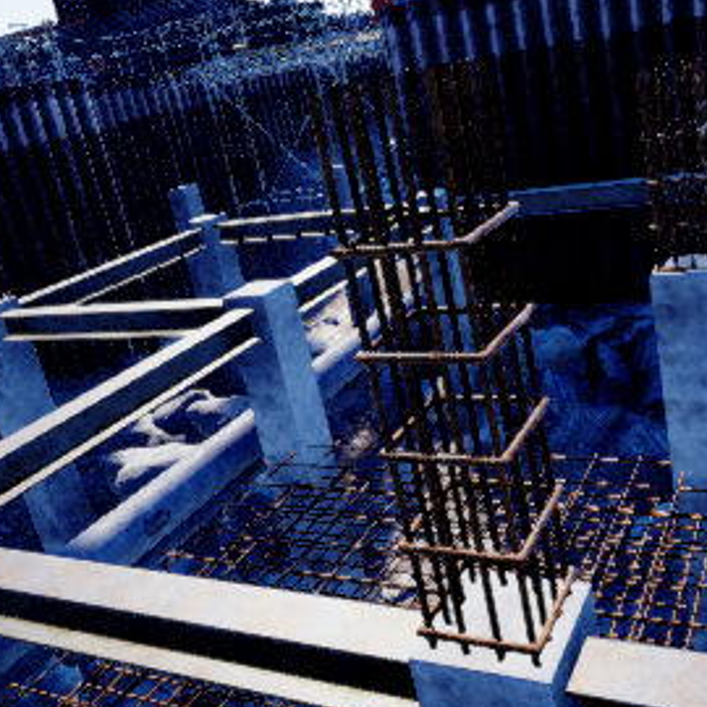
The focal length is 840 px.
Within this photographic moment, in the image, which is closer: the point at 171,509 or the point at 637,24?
the point at 171,509

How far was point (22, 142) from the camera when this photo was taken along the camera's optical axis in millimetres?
18347

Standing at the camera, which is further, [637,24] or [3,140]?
[3,140]

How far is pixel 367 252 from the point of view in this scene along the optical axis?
2848 mm

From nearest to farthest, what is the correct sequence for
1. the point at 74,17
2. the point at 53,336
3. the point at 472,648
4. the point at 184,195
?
the point at 472,648 → the point at 53,336 → the point at 184,195 → the point at 74,17

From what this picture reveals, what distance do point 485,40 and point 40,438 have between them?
10.9m

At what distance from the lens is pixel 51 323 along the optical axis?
12.2 m

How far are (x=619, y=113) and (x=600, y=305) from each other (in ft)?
11.8

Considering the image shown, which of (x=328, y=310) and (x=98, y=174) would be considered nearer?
(x=98, y=174)

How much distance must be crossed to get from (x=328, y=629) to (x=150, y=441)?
1397cm

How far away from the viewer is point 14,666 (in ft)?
33.2

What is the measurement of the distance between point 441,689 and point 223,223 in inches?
545

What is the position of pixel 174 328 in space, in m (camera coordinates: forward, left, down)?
(11.04, 2.27, -0.36)

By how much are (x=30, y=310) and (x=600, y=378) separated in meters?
9.06

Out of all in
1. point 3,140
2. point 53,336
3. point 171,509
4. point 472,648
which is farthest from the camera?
point 3,140

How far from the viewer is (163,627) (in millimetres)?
4728

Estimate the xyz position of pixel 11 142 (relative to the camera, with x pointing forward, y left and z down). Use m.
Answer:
(18.30, 7.21, -4.56)

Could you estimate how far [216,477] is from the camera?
12.1m

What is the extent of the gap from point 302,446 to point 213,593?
230 inches

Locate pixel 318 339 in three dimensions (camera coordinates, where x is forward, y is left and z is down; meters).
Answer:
(20.42, 0.78, -0.41)

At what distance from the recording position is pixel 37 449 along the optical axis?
758 centimetres

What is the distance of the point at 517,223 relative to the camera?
1583 cm

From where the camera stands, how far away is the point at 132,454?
15.9m
